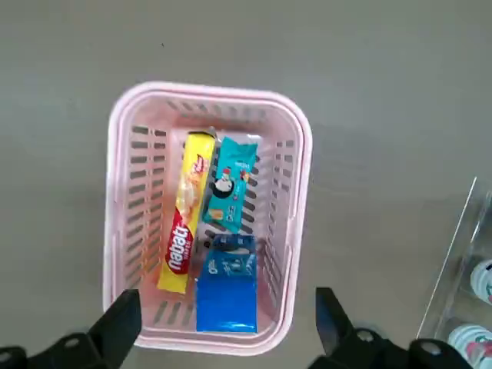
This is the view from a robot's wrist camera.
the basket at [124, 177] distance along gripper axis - 0.16 m
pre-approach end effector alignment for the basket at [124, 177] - Left: 0.12 m / up: 0.05 m
